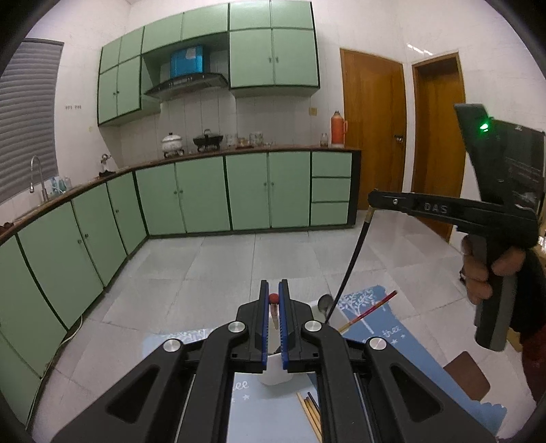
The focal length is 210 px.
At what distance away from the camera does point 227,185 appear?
178.3cm

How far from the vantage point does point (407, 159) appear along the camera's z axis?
7.169 ft

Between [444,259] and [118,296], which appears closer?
[118,296]

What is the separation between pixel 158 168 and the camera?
1.672m

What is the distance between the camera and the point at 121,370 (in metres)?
0.666

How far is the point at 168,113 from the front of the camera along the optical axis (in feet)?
6.231

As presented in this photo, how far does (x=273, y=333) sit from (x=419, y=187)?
2.831 meters

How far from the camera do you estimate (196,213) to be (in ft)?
6.192

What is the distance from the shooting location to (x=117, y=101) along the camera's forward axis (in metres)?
1.391

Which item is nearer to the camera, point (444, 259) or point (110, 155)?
point (444, 259)

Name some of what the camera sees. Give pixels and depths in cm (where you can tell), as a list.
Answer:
- blue mat (403, 344): 33.6 cm
- holder (275, 371): 27.1 cm
- red chopstick (273, 298)
- spoon (324, 303): 31.6 cm

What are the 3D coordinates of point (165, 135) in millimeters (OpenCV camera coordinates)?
(-1249, -1114, 2008)

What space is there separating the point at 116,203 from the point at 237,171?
112.1cm

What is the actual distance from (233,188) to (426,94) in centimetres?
261.6

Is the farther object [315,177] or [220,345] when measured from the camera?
[315,177]

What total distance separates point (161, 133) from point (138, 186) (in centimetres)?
75.0

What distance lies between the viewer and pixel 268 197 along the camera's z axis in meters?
1.841

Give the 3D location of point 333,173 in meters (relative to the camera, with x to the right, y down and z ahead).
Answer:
(0.533, -0.515, 1.758)
